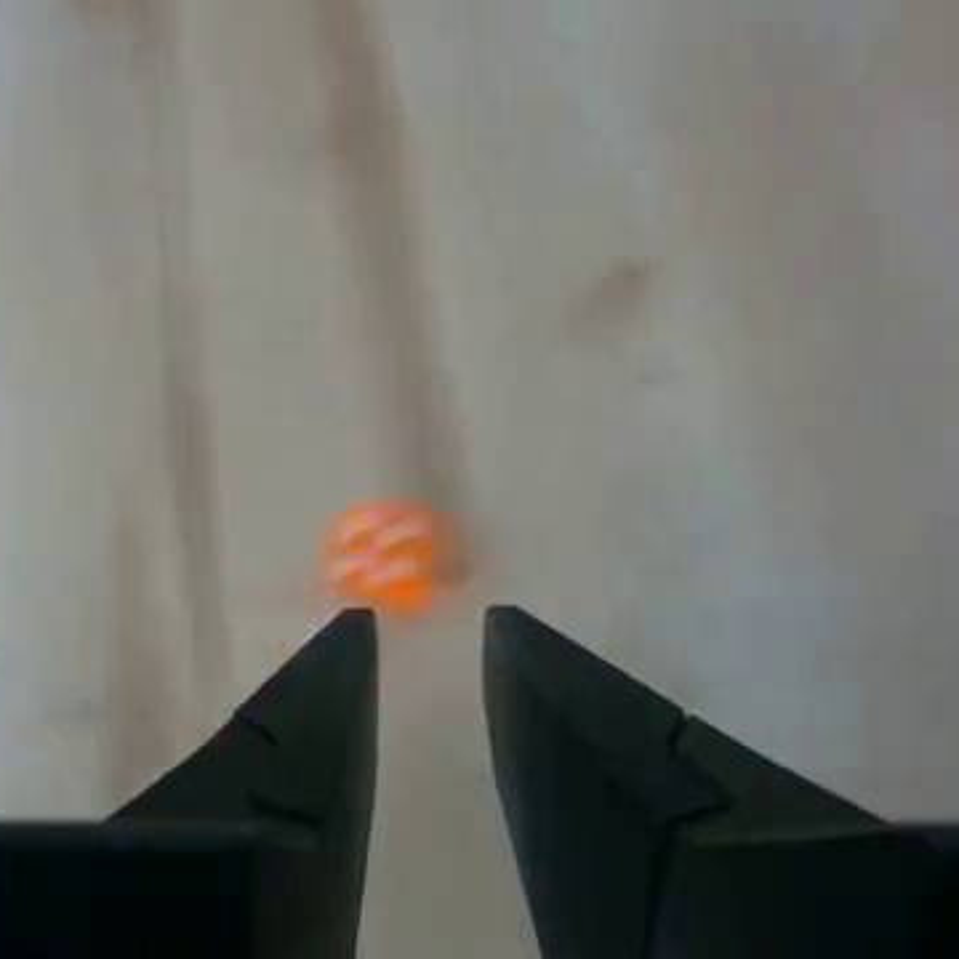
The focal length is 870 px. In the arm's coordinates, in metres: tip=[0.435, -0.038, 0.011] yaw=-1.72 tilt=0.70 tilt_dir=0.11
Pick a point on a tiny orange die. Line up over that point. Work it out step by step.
Tiny orange die: at (387, 555)
Where the gripper would land: (456, 663)
Offset right in the picture ≈ -0.010 m
Offset up in the picture ≈ 0.017 m
Picture right, in the arm's axes = (cos(yaw), sin(yaw)) = (cos(-1.72), sin(-1.72)) = (-0.149, -0.989)
Picture up, in the arm's axes = (-sin(yaw), cos(yaw)) = (0.989, -0.149)
Move = offset right × picture right + offset up × picture up = -0.010 × (-0.149, -0.989) + 0.017 × (0.989, -0.149) = (0.018, 0.007) m
Goal = tip + move = (0.435, -0.038) + (0.018, 0.007) = (0.453, -0.031) m
Distance to move = √(0.018² + 0.007²) = 0.019 m
Lined up before the move (within 0.02 m)? 0.019 < 0.02, so yes
